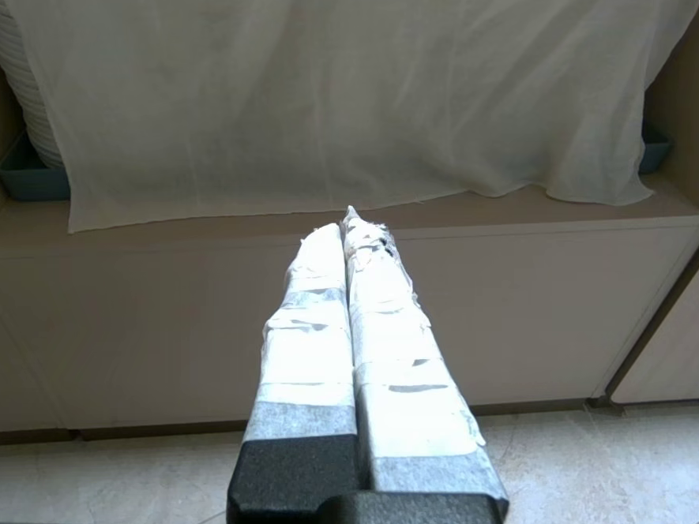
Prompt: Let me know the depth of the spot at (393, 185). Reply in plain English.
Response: Depth: 569 millimeters.

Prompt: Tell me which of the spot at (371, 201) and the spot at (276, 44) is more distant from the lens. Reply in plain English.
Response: The spot at (371, 201) is farther.

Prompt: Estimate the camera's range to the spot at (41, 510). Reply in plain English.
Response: It's about 682 millimeters away.

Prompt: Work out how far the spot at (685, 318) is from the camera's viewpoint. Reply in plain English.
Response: It's 679 millimeters away.

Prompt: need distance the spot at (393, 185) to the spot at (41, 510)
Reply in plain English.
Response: They're about 671 millimeters apart.

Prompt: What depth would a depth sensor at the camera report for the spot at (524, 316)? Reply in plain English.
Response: Its depth is about 655 millimeters.

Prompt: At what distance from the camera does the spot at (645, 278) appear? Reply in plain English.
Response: Roughly 635 millimeters.

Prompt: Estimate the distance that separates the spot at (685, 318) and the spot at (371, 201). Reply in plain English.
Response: My estimate is 439 millimeters.

